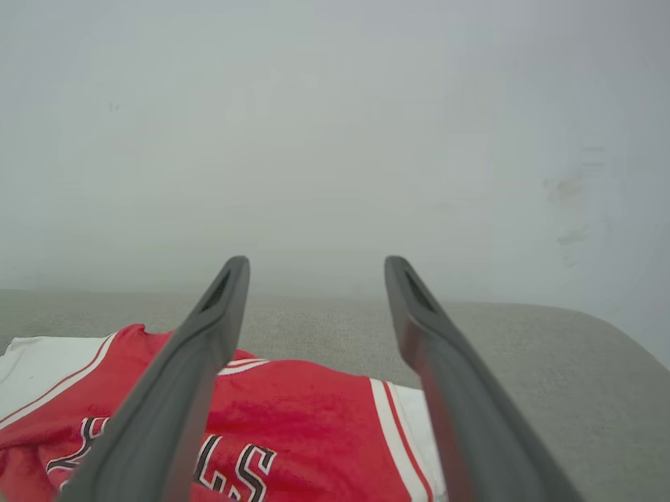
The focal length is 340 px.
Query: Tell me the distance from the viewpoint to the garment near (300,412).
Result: 25.3 centimeters.
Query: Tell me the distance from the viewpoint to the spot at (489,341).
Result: 37.2 centimeters.
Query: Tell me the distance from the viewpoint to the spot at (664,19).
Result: 44.3 centimeters.
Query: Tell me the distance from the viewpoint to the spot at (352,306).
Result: 44.2 centimeters.
